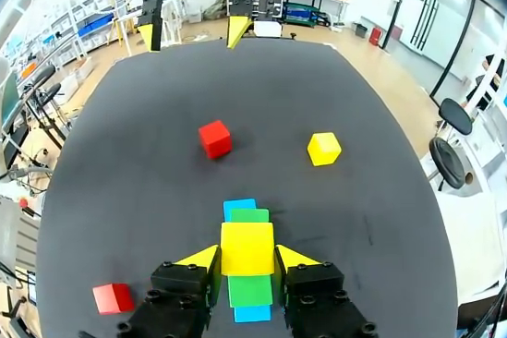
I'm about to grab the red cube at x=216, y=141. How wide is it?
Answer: Approx. 3.5 centimetres
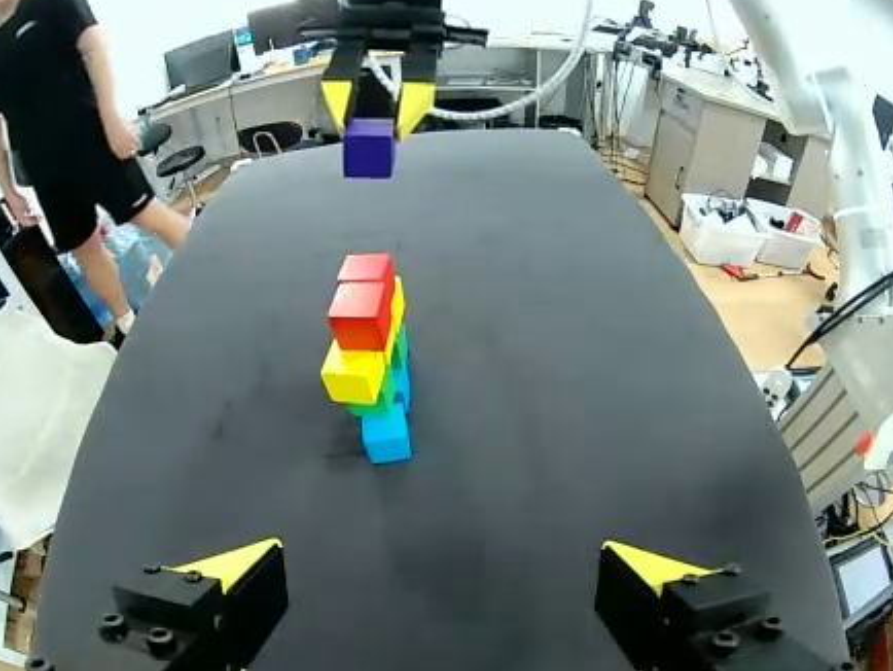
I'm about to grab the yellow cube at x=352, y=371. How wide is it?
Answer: Approx. 3.8 centimetres
